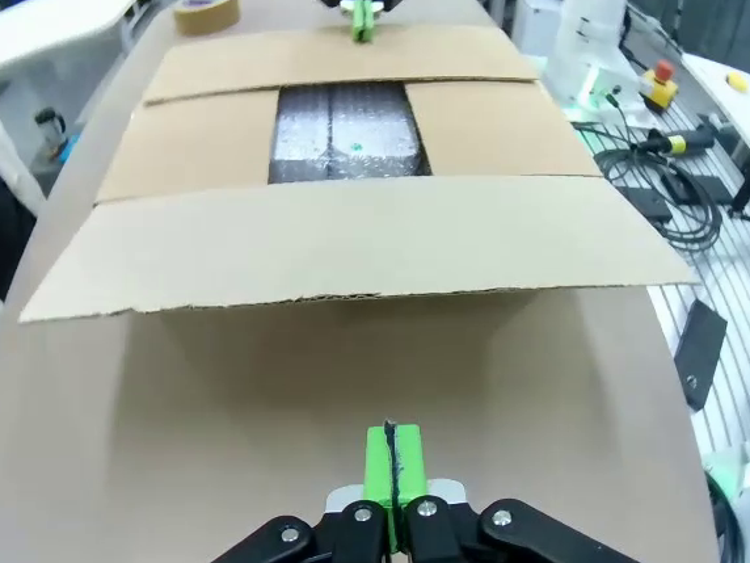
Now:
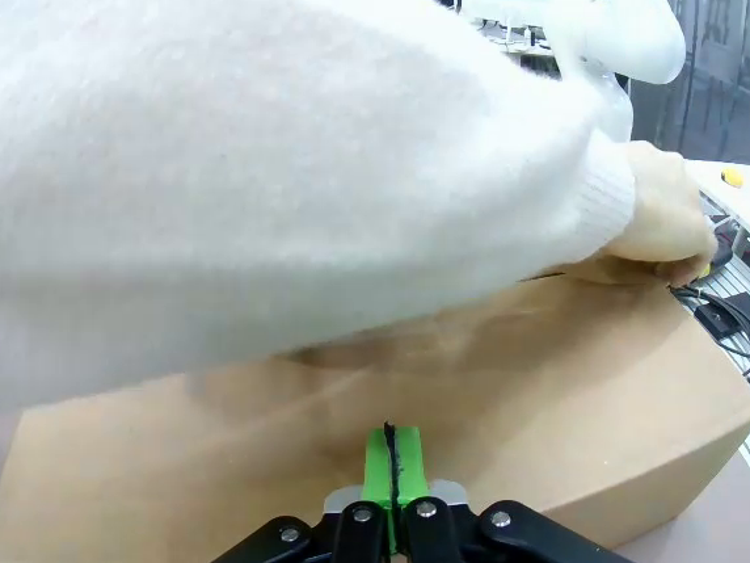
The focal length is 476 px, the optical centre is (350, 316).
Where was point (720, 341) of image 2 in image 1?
[678, 205]
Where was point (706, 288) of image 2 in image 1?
[678, 161]
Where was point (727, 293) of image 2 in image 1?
[699, 171]
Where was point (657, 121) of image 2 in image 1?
[706, 28]
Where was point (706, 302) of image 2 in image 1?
[674, 172]
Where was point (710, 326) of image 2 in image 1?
[671, 190]
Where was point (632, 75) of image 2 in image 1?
out of view
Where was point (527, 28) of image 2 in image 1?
out of view
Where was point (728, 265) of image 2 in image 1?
[708, 151]
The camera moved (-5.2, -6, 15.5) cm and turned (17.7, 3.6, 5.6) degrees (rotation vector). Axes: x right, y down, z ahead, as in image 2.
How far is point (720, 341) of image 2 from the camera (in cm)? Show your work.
Same point in image 1: (678, 205)
Lens distortion: too large to triangulate
Depth ≈ 53.7 cm
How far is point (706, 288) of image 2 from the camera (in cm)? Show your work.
Same point in image 1: (678, 161)
Lens distortion: too large to triangulate
Depth ≈ 61.9 cm
